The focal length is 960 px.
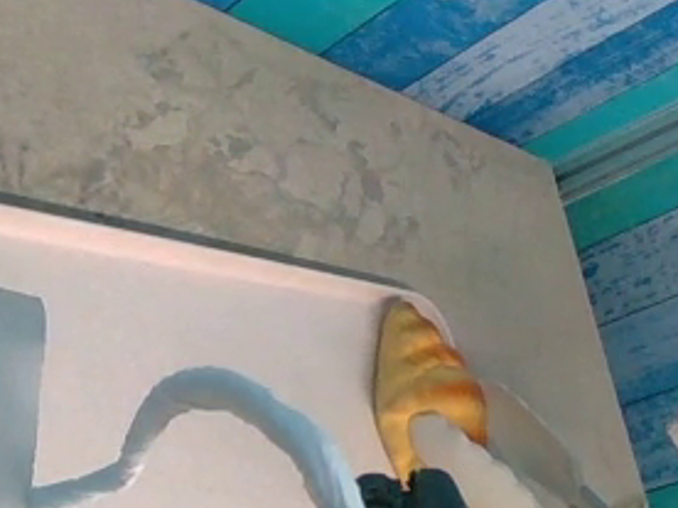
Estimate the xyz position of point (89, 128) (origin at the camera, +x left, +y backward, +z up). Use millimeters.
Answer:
(127, -495, 64)

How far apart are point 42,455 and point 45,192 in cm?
12.5

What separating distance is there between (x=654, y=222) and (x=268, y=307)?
1.686ft

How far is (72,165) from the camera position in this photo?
0.477 meters

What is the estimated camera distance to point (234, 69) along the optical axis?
60.4cm

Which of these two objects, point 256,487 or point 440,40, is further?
point 440,40

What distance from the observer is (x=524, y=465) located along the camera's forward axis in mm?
547

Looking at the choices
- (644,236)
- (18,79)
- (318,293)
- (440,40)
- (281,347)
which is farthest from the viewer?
(644,236)

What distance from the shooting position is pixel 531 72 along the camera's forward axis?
31.20 inches

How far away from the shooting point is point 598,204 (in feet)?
3.158

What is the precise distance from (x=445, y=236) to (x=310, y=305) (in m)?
0.185

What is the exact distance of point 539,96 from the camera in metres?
0.835

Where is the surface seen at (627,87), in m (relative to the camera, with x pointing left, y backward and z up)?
(-0.261, -0.845, 0.151)

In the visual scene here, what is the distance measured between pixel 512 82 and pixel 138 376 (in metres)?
0.466

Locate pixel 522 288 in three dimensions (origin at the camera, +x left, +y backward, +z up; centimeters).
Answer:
(-15.1, -78.9, -2.8)

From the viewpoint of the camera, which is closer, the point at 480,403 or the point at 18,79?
the point at 18,79

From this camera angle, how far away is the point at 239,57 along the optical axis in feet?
2.012

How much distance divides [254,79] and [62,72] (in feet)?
0.492

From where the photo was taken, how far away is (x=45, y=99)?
18.90 inches

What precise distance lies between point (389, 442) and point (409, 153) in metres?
0.247

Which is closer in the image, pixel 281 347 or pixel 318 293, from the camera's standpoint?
pixel 281 347

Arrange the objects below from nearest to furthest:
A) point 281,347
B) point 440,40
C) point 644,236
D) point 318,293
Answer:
1. point 281,347
2. point 318,293
3. point 440,40
4. point 644,236

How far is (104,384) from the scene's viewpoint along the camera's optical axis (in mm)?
444
